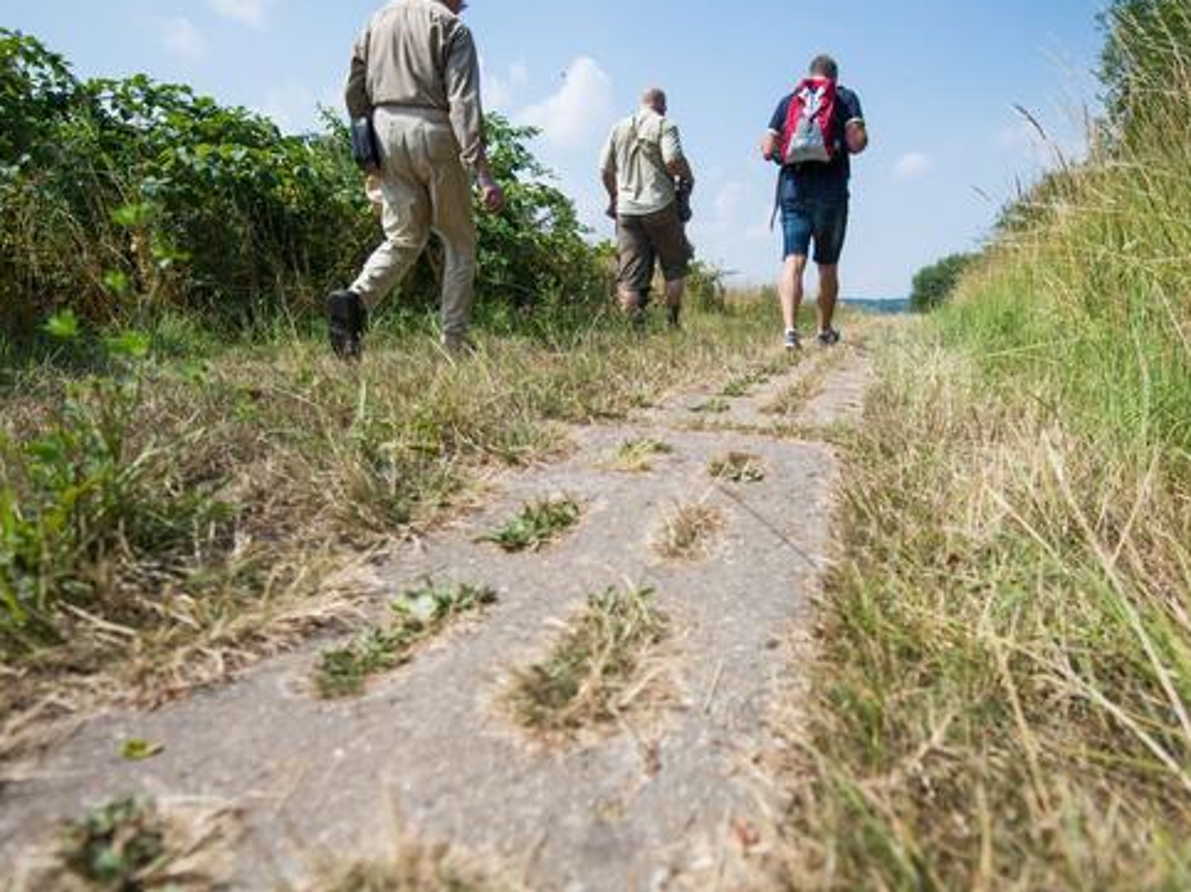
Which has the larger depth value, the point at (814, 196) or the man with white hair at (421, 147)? The point at (814, 196).
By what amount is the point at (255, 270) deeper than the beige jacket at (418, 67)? 1.34 m.
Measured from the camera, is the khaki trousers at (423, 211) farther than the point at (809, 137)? No.
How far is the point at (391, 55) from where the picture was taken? 3.66 m.
